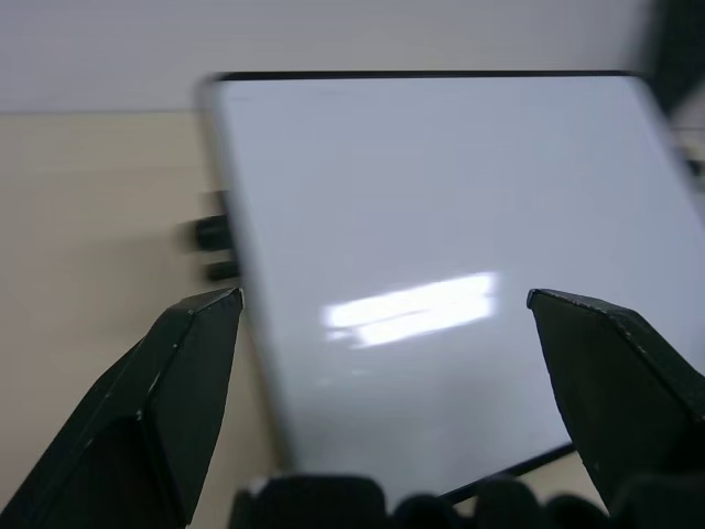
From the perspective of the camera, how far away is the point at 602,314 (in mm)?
77

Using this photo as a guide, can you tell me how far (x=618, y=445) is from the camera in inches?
2.78

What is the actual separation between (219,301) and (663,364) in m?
0.079

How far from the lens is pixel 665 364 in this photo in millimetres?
66

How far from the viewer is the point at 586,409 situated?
3.10 inches

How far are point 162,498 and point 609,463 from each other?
74mm

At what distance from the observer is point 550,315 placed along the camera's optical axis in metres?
0.096

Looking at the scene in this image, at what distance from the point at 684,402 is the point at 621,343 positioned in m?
0.013

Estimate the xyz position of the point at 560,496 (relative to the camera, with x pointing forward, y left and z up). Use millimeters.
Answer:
(57, -28, -31)

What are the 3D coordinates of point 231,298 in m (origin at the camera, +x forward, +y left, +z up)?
(0.098, 0.027, -0.007)

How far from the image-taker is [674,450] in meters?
0.061

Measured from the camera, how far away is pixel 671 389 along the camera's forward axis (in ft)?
0.204

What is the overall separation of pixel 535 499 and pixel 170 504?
54mm

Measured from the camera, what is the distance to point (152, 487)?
0.214 feet

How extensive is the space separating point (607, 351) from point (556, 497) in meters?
0.029

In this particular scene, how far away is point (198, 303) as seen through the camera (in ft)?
0.279

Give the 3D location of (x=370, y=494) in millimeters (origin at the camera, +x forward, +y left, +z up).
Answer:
(57, -3, -30)
